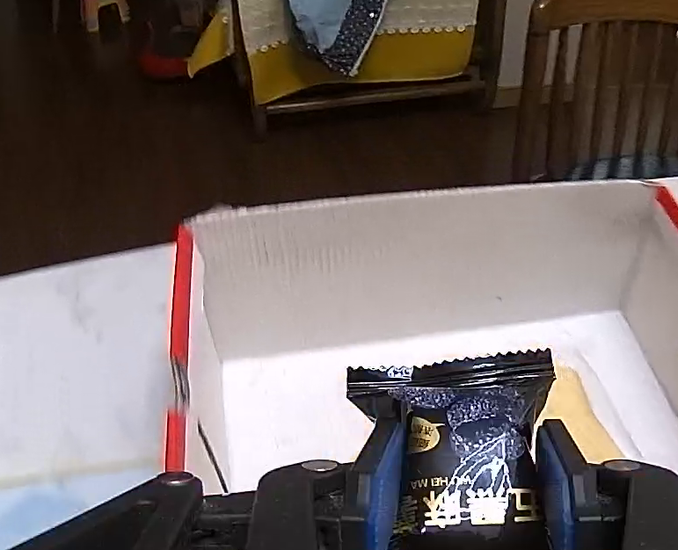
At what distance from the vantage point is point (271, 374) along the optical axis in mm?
400

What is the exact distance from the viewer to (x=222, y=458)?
0.34 meters

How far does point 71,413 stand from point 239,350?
4.61 inches

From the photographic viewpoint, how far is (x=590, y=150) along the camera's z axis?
1124 mm

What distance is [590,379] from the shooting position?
1.262 ft

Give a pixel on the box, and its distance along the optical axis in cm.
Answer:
(425, 255), 37.4 cm

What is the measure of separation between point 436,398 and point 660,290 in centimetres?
27.8

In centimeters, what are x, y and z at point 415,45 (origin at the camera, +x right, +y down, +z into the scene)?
(20.3, -66.2, 180.8)

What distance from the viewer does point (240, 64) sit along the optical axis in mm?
1838

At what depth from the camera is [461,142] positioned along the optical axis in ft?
6.30

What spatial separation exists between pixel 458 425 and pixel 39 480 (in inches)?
12.00

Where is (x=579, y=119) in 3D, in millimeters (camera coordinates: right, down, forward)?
(421, -280, 1095)

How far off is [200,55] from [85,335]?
5.197 feet

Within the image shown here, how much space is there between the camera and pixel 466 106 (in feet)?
6.78

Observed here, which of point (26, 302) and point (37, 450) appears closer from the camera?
point (37, 450)

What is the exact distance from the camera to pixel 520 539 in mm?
120

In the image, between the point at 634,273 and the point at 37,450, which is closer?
the point at 37,450

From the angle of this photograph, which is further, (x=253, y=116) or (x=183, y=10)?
(x=183, y=10)
